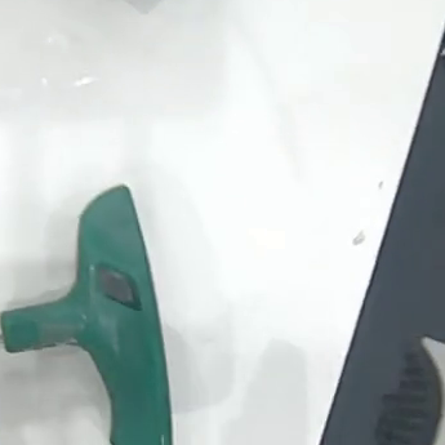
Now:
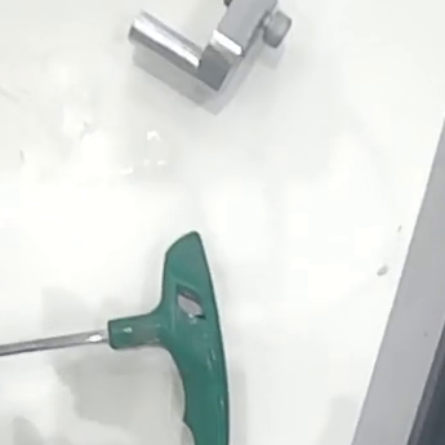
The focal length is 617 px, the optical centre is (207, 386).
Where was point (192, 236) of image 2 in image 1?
[119, 192]
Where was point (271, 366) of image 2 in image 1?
[222, 364]
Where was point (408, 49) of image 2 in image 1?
out of view
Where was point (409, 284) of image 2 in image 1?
hidden
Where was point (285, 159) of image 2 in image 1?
[242, 84]
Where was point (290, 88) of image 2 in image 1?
out of view
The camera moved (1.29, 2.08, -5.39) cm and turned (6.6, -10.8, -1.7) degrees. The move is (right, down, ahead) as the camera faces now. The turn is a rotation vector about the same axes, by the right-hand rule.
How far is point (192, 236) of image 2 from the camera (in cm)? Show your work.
In image 1: (119, 192)
Lens distortion: small
Corrected for the turn = (119, 192) rotated by (-6.6, 10.8, 1.7) degrees = (241, 268)
Parallax in x = 241 - 192 = 49 px
Pixels from centre = 241 - 207 = 34 px
Depth = (focal length × move right - pixels from centre × move ahead) / parallax = (617 × 1.29 - 34 × (-5.39)) / 49 = (795.93 - (-183.26)) / 49 = 979.19 / 49 = 20.0 cm
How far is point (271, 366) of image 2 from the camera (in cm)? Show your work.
In image 1: (222, 364)
Lens distortion: small
Corrected for the turn = (222, 364) rotated by (-6.6, 10.8, 1.7) degrees = (340, 438)
Parallax in y = 438 - 366 = 72 px
Pixels from centre = 438 - 386 = 52 px
Depth = (focal length × move down - pixels from centre × move ahead) / parallax = (617 × 2.08 - 52 × (-5.39)) / 72 = (1283.36 - (-280.28)) / 72 = 1563.64 / 72 = 21.7 cm
